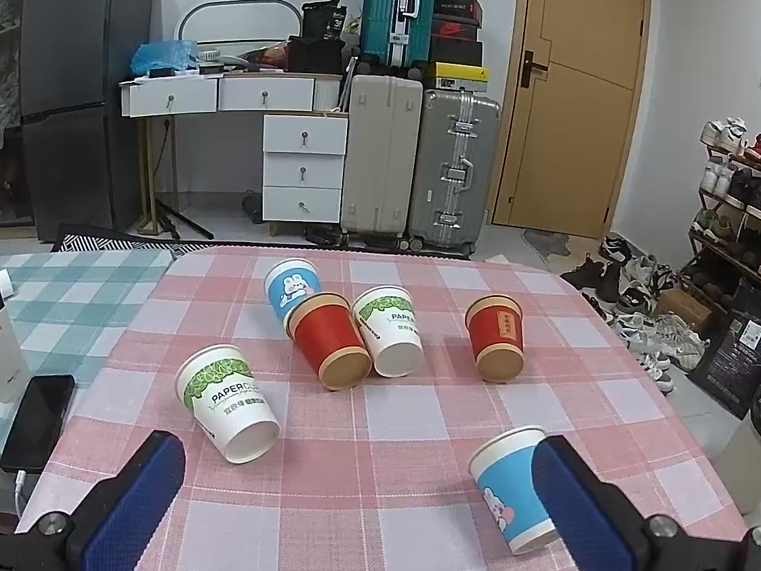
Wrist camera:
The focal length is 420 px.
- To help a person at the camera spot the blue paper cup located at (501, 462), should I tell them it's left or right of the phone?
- right
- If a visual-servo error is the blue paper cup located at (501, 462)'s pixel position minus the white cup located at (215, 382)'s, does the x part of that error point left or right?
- right
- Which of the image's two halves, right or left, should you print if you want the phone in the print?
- left
